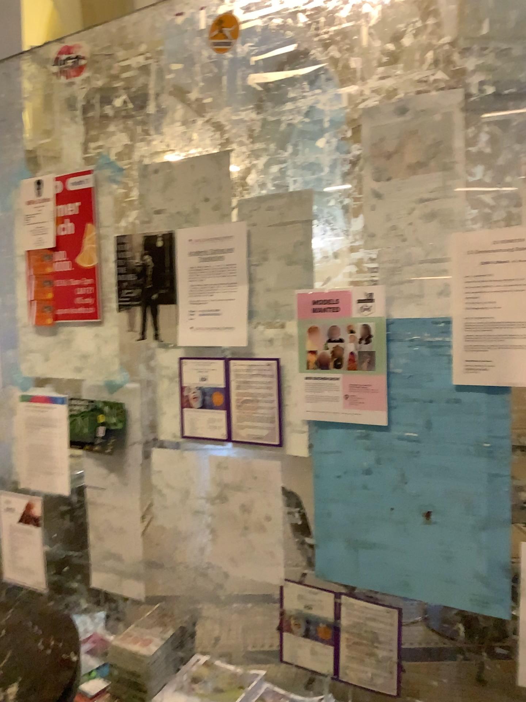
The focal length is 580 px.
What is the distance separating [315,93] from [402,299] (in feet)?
1.64

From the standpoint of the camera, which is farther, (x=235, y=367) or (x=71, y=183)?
(x=71, y=183)

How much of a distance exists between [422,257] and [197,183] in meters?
0.61

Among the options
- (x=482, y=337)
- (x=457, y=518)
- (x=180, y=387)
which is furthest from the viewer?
(x=180, y=387)

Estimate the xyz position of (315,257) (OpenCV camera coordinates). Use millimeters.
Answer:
(120, -193, 1317)

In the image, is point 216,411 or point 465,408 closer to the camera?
point 465,408

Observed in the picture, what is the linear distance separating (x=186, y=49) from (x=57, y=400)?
3.44ft

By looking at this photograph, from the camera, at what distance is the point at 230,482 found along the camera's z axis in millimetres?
1478

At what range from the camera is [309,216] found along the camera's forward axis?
1.33m

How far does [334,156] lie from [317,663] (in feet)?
3.87

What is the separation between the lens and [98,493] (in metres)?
1.71

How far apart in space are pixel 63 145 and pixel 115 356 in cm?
63

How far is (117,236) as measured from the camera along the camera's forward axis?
1.61 metres

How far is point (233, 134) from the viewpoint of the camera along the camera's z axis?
142cm

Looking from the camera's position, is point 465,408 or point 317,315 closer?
point 465,408

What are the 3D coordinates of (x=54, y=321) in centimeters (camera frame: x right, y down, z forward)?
(-62, -7, 173)

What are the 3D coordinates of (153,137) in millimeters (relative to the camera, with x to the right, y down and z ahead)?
(-284, -539, 1527)

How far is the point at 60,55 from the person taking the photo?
166cm

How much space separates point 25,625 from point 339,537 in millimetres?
689

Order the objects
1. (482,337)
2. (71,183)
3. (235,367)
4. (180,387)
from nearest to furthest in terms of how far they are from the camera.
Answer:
(482,337) < (235,367) < (180,387) < (71,183)

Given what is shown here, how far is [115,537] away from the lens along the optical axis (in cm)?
169

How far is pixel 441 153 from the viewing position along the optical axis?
46.4 inches

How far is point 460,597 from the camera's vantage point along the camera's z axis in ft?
3.95
